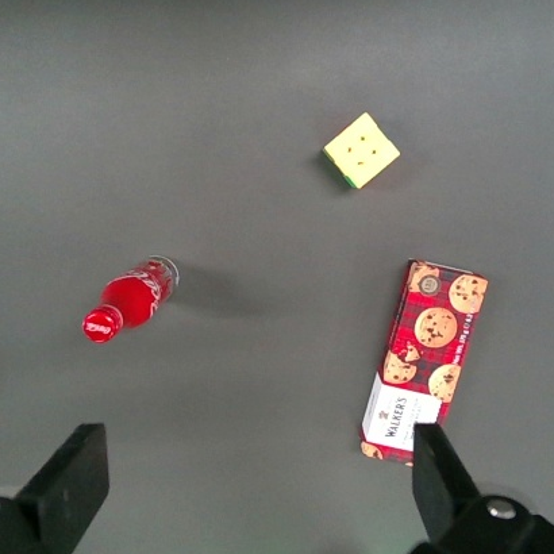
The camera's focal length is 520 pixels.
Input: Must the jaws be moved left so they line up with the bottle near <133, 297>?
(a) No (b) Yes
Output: b
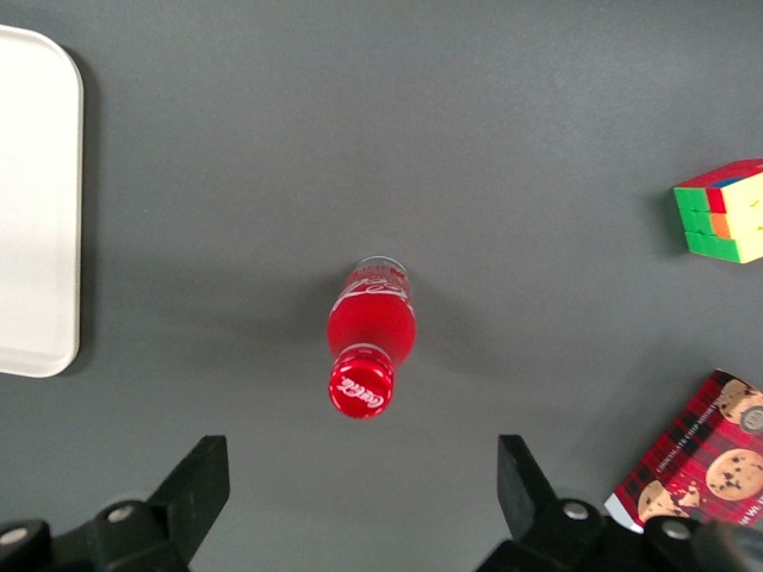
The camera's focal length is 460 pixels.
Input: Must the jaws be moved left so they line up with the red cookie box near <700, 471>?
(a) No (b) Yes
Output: a
